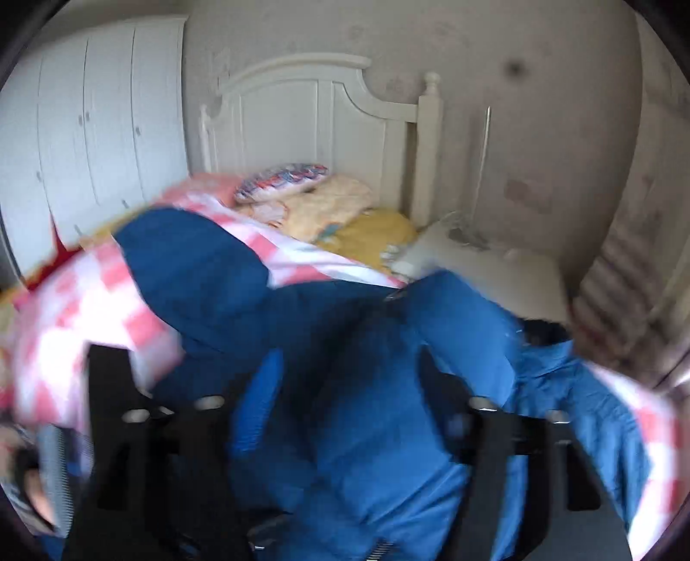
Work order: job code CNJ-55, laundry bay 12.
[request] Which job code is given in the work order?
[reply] The job code is CNJ-55.
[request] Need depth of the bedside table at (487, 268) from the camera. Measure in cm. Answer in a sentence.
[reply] From the look of it, the bedside table at (487, 268) is 68.0 cm from the camera.
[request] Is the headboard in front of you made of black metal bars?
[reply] No, it's white and panelled.
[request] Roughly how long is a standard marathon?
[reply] A standard marathon is about 42.2 kilometres long.
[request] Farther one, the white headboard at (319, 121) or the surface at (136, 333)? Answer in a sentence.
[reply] Between the surface at (136, 333) and the white headboard at (319, 121), the one that lies farther from the camera is the white headboard at (319, 121).
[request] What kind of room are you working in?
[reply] A bedroom
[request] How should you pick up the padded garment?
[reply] Grip a thick fold of fabric gently, avoiding the zip.
